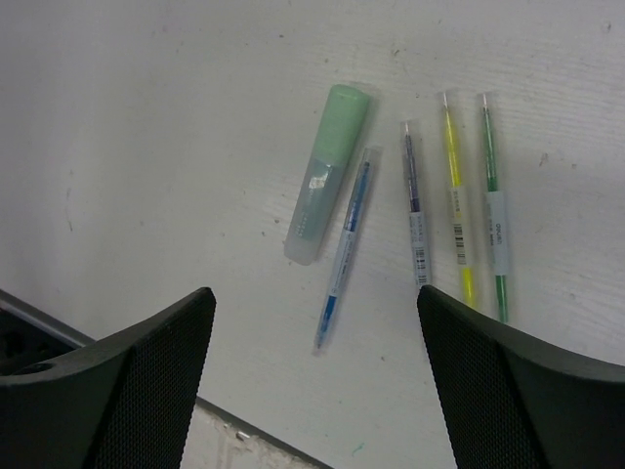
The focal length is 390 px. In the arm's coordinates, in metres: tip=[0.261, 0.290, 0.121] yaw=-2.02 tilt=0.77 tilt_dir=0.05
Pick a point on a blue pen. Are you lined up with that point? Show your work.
Blue pen: at (344, 245)
Where the gripper would land, going straight down: (390, 234)
Offset right in the picture ≈ -0.030 m
Offset up in the picture ≈ -0.009 m
Picture right, in the arm's axes = (cos(yaw), sin(yaw)) = (cos(-2.02), sin(-2.02)) = (-0.434, -0.901)
Picture up, in the arm's axes = (-sin(yaw), cos(yaw)) = (0.901, -0.434)
Move = offset right * picture right + offset up * picture up = -0.030 * (-0.434, -0.901) + (-0.009) * (0.901, -0.434) = (0.005, 0.031) m
Target = tip + move = (0.261, 0.290) + (0.005, 0.031) = (0.266, 0.321) m
Distance to move = sqrt(0.005^2 + 0.031^2) = 0.031 m
Lined up (within 0.02 m)? 0.031 >= 0.02, so no
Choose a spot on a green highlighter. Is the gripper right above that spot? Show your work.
Green highlighter: at (327, 175)
Where the gripper would land, going straight down: (390, 234)
Offset right in the picture ≈ -0.038 m
Offset up in the picture ≈ 0.037 m
Picture right, in the arm's axes = (cos(yaw), sin(yaw)) = (cos(-2.02), sin(-2.02)) = (-0.434, -0.901)
Picture up, in the arm's axes = (-sin(yaw), cos(yaw)) = (0.901, -0.434)
Move = offset right * picture right + offset up * picture up = -0.038 * (-0.434, -0.901) + 0.037 * (0.901, -0.434) = (0.050, 0.018) m
Target = tip + move = (0.261, 0.290) + (0.050, 0.018) = (0.311, 0.308) m
Distance to move = sqrt(0.050^2 + 0.018^2) = 0.053 m
Lined up (within 0.02 m)? 0.053 >= 0.02, so no
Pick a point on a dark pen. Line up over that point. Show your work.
Dark pen: at (415, 200)
Where the gripper would land, going straight down: (390, 234)
Offset right in the picture ≈ 0.016 m
Offset up in the picture ≈ 0.023 m
Picture right, in the arm's axes = (cos(yaw), sin(yaw)) = (cos(-2.02), sin(-2.02)) = (-0.434, -0.901)
Picture up, in the arm's axes = (-sin(yaw), cos(yaw)) = (0.901, -0.434)
Move = offset right * picture right + offset up * picture up = 0.016 * (-0.434, -0.901) + 0.023 * (0.901, -0.434) = (0.014, -0.024) m
Target = tip + move = (0.261, 0.290) + (0.014, -0.024) = (0.275, 0.266) m
Distance to move = sqrt(0.014^2 + (-0.024)^2) = 0.028 m
Lined up already (within 0.02 m)? 0.028 >= 0.02, so no
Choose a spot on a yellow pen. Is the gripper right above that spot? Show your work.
Yellow pen: at (456, 195)
Where the gripper would land, going straight down: (390, 234)
Offset right in the picture ≈ 0.039 m
Offset up in the picture ≈ 0.027 m
Picture right, in the arm's axes = (cos(yaw), sin(yaw)) = (cos(-2.02), sin(-2.02)) = (-0.434, -0.901)
Picture up, in the arm's axes = (-sin(yaw), cos(yaw)) = (0.901, -0.434)
Move = offset right * picture right + offset up * picture up = 0.039 * (-0.434, -0.901) + 0.027 * (0.901, -0.434) = (0.007, -0.047) m
Target = tip + move = (0.261, 0.290) + (0.007, -0.047) = (0.268, 0.243) m
Distance to move = sqrt(0.007^2 + (-0.047)^2) = 0.048 m
Lined up (within 0.02 m)? 0.048 >= 0.02, so no
